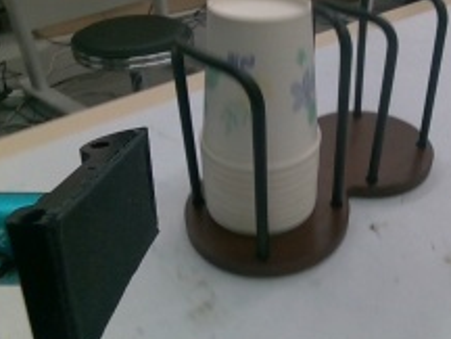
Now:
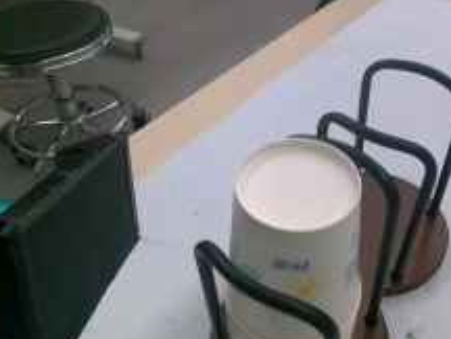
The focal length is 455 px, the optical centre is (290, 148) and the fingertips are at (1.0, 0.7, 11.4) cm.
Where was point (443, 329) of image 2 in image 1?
[407, 228]
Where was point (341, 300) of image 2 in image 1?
[288, 123]
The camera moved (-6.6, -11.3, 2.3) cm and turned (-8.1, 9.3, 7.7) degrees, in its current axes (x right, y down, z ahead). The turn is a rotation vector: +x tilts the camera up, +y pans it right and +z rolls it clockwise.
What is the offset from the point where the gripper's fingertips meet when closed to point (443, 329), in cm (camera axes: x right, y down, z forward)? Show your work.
In image 1: (407, 228)
Lens distortion: small
Without the rotation = (407, 228) rotated by (8.1, -9.3, -7.7) degrees = (335, 151)
Disparity in y = 151 - 329 = -178 px
Pixels from centre = 151 - 148 = 3 px
Depth = (focal length * move down - pixels from centre * move ahead) / disparity = (455 * (-11.3) - 3 * 2.3) / (-178) = (-5141.5 - 6.9) / (-178) = -5148.4 / (-178) = 28.9 cm
Right of the camera = (x - centre x) * depth / focal length = (443 - 290) * 28.9 / 455 = 9.7 cm
Down from the camera = (y - centre y) * depth / focal length = (329 - 148) * 28.9 / 455 = 11.5 cm
Offset = (right, down, depth) - fingertips = (9.7, 11.5, 28.9) - (1.0, 0.7, 11.4) = (8.7, 10.8, 17.5) cm
Would the fingertips close on that exact spot? no
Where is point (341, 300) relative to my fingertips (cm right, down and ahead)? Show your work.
In image 1: (288, 123)
Lens distortion: small
Without the rotation = (288, 123) rotated by (8.1, -9.3, -7.7) degrees = (205, 62)
Disparity in y = 62 - 300 = -238 px
Pixels from centre = 62 - 148 = -86 px
Depth = (focal length * move down - pixels from centre * move ahead) / disparity = (455 * (-11.3) - (-86) * 2.3) / (-238) = (-5141.5 - (-197.8)) / (-238) = -4943.7 / (-238) = 20.8 cm
Right of the camera = (x - centre x) * depth / focal length = (341 - 290) * 20.8 / 455 = 2.3 cm
Down from the camera = (y - centre y) * depth / focal length = (300 - 148) * 20.8 / 455 = 6.9 cm
Offset = (right, down, depth) - fingertips = (2.3, 6.9, 20.8) - (1.0, 0.7, 11.4) = (1.3, 6.2, 9.4) cm
Would the fingertips close on that exact spot? no
